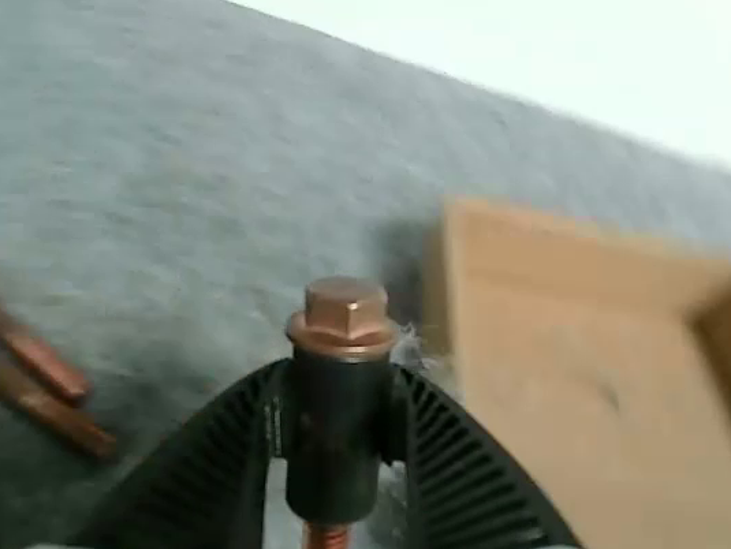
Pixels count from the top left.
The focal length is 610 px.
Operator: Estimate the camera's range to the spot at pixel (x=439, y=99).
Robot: 39.0 centimeters
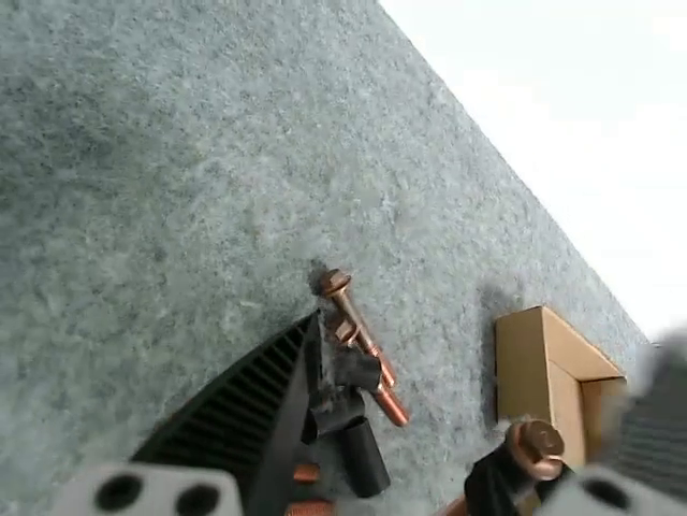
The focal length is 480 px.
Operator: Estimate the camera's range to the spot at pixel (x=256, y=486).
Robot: 8.1 centimeters
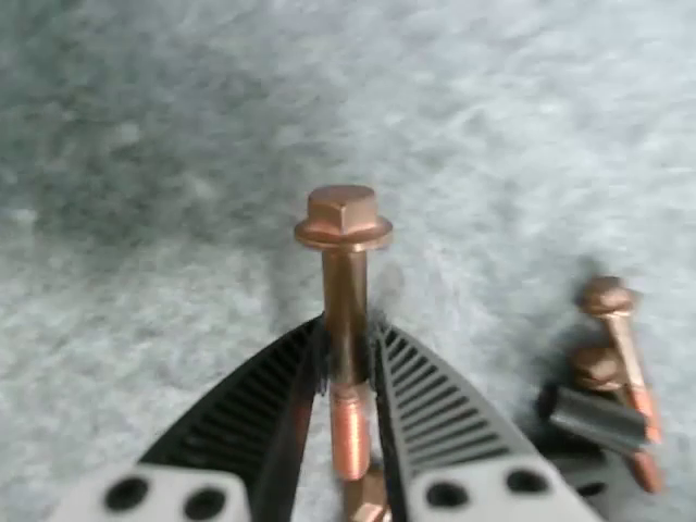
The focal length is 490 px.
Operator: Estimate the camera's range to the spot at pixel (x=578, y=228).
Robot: 18.9 centimeters
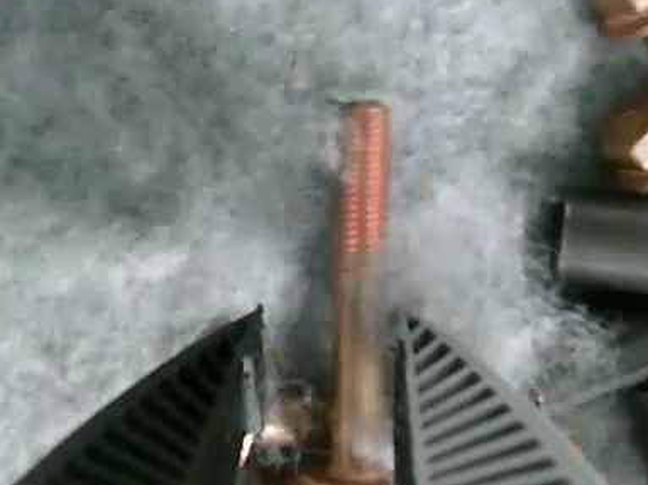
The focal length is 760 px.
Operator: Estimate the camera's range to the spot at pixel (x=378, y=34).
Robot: 13.9 centimeters
